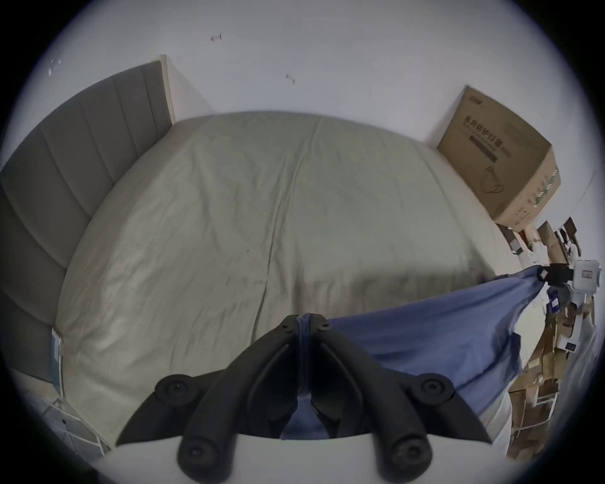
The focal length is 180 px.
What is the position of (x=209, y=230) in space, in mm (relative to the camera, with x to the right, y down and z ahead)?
(-164, -22, 286)

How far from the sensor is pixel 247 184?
14.17 inches

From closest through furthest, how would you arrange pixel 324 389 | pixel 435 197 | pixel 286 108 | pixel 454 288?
pixel 324 389 < pixel 454 288 < pixel 435 197 < pixel 286 108

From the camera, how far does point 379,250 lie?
0.31 metres

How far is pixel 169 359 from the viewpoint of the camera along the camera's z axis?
16.7 cm

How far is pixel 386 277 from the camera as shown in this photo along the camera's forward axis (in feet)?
0.92

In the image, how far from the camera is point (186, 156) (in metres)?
0.41

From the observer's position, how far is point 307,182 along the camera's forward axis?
38.5 centimetres

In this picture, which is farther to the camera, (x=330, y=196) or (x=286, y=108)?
(x=286, y=108)

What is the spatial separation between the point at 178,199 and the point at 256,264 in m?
0.24

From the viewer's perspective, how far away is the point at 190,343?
0.19 metres

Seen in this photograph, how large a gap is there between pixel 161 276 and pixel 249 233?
16.9cm

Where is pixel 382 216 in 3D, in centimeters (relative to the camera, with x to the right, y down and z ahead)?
(17.1, -5.6, 35.8)

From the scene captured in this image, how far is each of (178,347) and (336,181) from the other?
0.44 metres

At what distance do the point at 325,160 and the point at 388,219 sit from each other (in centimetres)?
23.1

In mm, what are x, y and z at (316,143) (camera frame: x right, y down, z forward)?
(44, -310, 506)

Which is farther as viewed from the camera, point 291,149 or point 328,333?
point 291,149

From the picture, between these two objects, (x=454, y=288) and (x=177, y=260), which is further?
(x=454, y=288)

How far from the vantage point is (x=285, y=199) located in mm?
347

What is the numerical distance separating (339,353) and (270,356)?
3.0 centimetres

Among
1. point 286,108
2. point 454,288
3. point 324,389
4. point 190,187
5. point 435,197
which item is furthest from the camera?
point 286,108

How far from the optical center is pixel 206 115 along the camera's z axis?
2.113ft

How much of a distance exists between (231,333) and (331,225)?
9.51 inches
